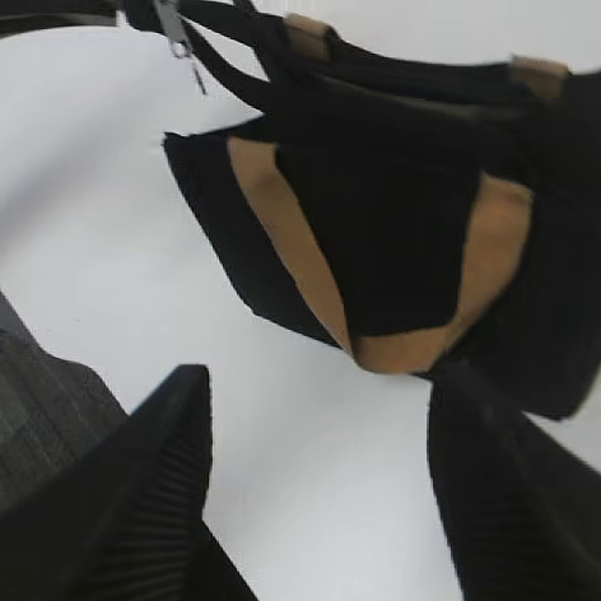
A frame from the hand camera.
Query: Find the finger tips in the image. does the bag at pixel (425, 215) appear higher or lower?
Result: The bag at pixel (425, 215) is higher in the image.
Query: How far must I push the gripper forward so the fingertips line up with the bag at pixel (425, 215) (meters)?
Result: Roughly 0.196 m ahead of the tips.
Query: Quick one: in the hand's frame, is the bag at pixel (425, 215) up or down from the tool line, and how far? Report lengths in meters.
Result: The gripper should go 0.026 m down.
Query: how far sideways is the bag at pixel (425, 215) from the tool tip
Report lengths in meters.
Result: Close to 0.056 m to the right.
